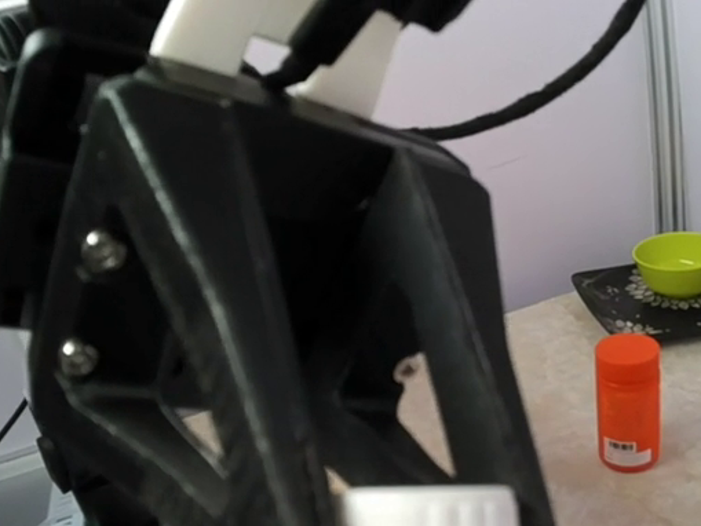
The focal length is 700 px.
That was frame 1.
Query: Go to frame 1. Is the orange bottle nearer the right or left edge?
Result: right
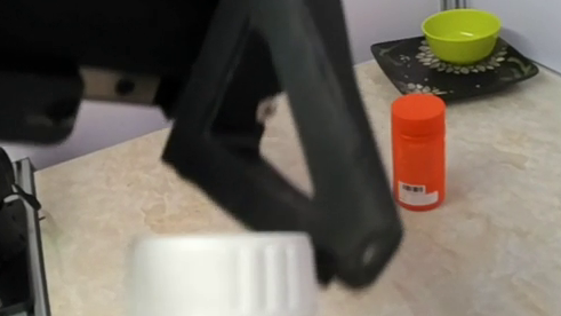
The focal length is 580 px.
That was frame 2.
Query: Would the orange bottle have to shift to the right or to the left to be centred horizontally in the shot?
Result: left
